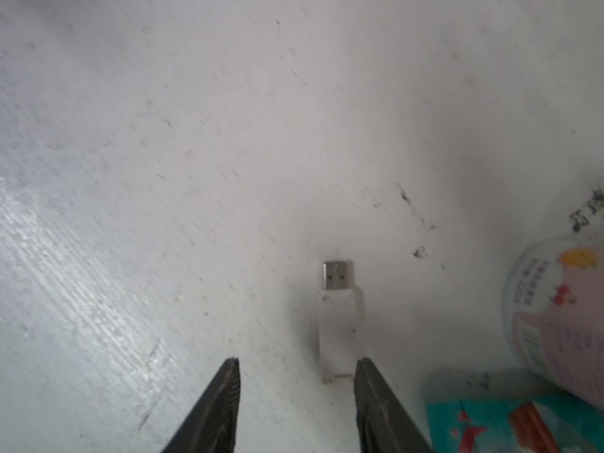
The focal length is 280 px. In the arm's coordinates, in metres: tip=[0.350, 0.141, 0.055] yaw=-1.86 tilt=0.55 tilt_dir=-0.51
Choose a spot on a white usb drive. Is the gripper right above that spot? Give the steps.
White usb drive: at (339, 329)
Where the gripper would land: (287, 332)
Gap right in the picture: about 0.026 m
Gap up in the picture: about 0.001 m
Picture right, in the arm's axes = (cos(yaw), sin(yaw)) = (cos(-1.86), sin(-1.86)) = (-0.285, -0.958)
Picture up, in the arm's axes = (-sin(yaw), cos(yaw)) = (0.958, -0.285)
Move = gap right * picture right + gap up * picture up = 0.026 * (-0.285, -0.958) + 0.001 * (0.958, -0.285) = (-0.006, -0.025) m
Target = tip + move = (0.350, 0.141) + (-0.006, -0.025) = (0.344, 0.116) m
Length of the move = sqrt((-0.006)^2 + (-0.025)^2) = 0.026 m
Lined up (within 0.02 m)? 0.026 >= 0.02, so no
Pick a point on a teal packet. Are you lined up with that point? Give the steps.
Teal packet: at (526, 424)
Where the gripper would land: (287, 332)
Gap right in the picture: about 0.114 m
Gap up in the picture: about -0.038 m
Picture right, in the arm's axes = (cos(yaw), sin(yaw)) = (cos(-1.86), sin(-1.86)) = (-0.285, -0.958)
Picture up, in the arm's axes = (-sin(yaw), cos(yaw)) = (0.958, -0.285)
Move = gap right * picture right + gap up * picture up = 0.114 * (-0.285, -0.958) + (-0.038) * (0.958, -0.285) = (-0.069, -0.098) m
Target = tip + move = (0.350, 0.141) + (-0.069, -0.098) = (0.281, 0.043) m
Length of the move = sqrt((-0.069)^2 + (-0.098)^2) = 0.120 m
Lined up (within 0.02 m)? 0.120 >= 0.02, so no
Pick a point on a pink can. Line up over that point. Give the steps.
Pink can: at (599, 325)
Where the gripper would land: (287, 332)
Gap right in the picture: about 0.124 m
Gap up in the picture: about 0.012 m
Picture right, in the arm's axes = (cos(yaw), sin(yaw)) = (cos(-1.86), sin(-1.86)) = (-0.285, -0.958)
Picture up, in the arm's axes = (-sin(yaw), cos(yaw)) = (0.958, -0.285)
Move = gap right * picture right + gap up * picture up = 0.124 * (-0.285, -0.958) + 0.012 * (0.958, -0.285) = (-0.024, -0.122) m
Target = tip + move = (0.350, 0.141) + (-0.024, -0.122) = (0.326, 0.019) m
Length of the move = sqrt((-0.024)^2 + (-0.122)^2) = 0.124 m
Lined up already (within 0.02 m)? 0.124 >= 0.02, so no
